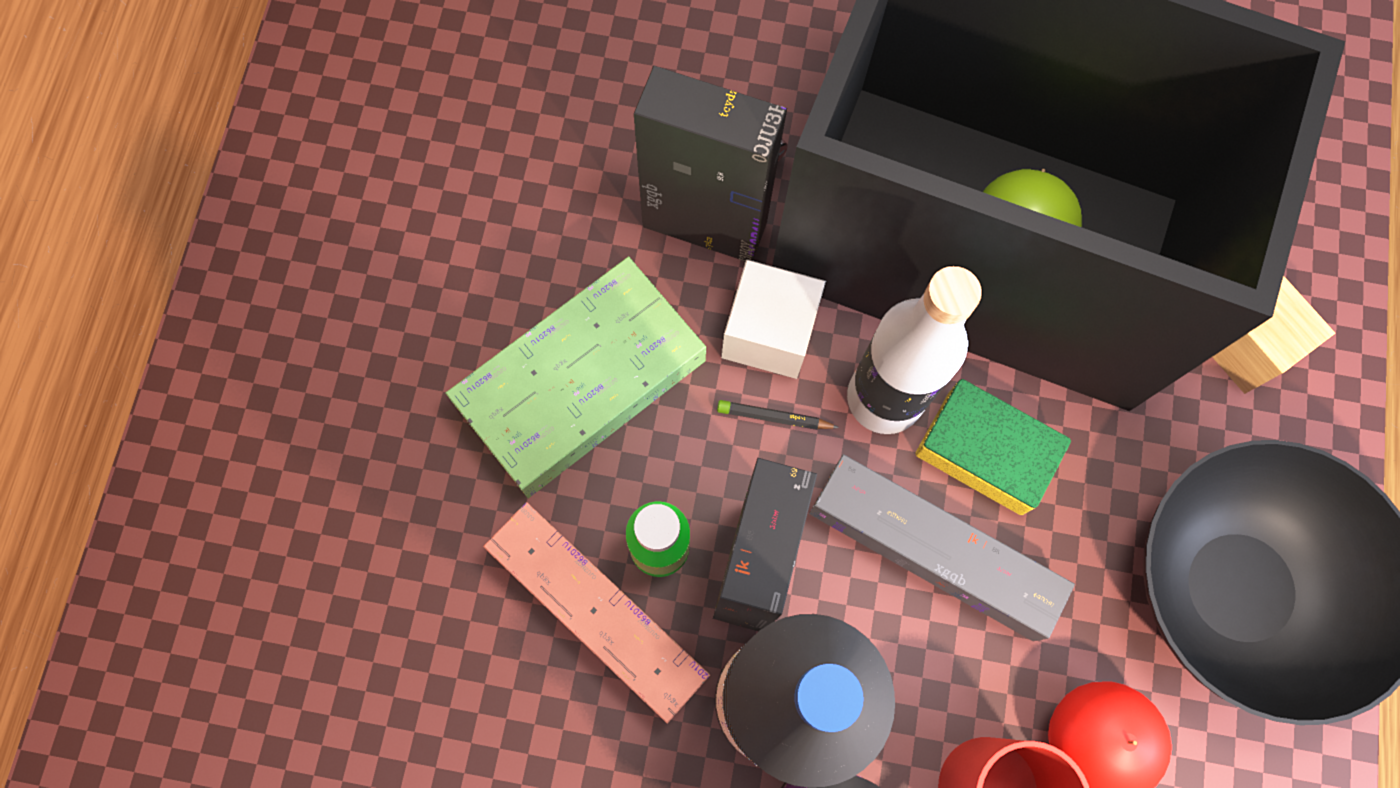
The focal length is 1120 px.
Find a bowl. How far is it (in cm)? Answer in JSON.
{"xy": [1279, 581], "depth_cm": 83.5}
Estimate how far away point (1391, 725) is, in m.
1.41
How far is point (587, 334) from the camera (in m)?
0.84
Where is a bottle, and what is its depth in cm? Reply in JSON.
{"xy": [807, 700], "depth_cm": 51.0}
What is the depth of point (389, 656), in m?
0.81
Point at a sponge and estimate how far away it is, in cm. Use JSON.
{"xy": [993, 447], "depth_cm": 82.5}
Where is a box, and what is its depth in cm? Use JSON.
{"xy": [706, 162], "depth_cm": 76.3}
